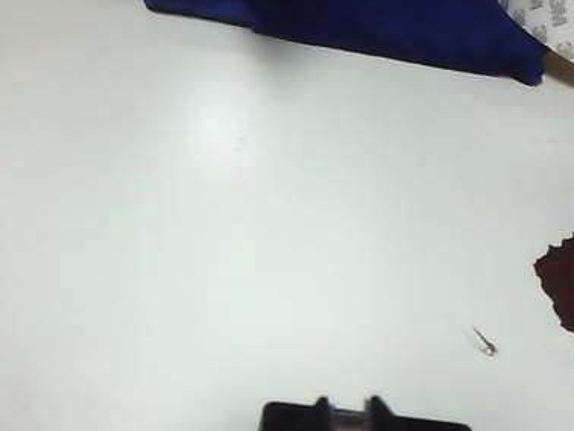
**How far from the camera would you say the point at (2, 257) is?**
roughly 224 millimeters

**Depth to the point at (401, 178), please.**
roughly 284 millimeters

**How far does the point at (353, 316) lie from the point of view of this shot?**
roughly 220 millimeters

